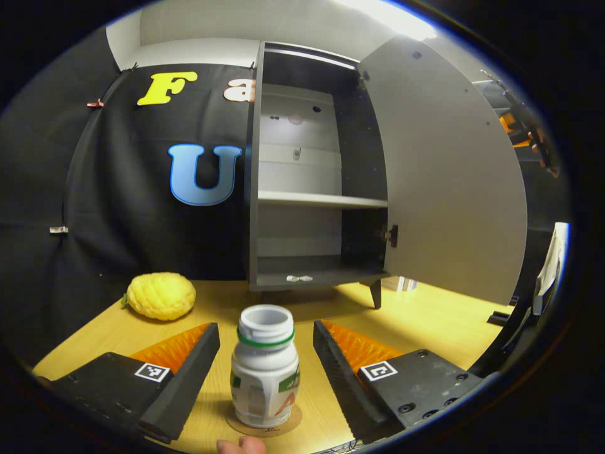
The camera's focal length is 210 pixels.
Prompt: Give an estimate of the distance between point (x=348, y=232) and the yellow bumpy fruit at (x=159, y=295). Answer in inches. Answer in JSON.
Response: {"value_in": 24.5}

Prompt: Estimate the distance from the camera to point (x=309, y=301). Answer in inches. Answer in JSON.
Response: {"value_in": 23.0}

Prompt: Let me know the depth of point (x=391, y=290). Answer in inches. Answer in JSON.
Response: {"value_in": 26.6}

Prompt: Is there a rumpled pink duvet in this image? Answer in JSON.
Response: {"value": false}

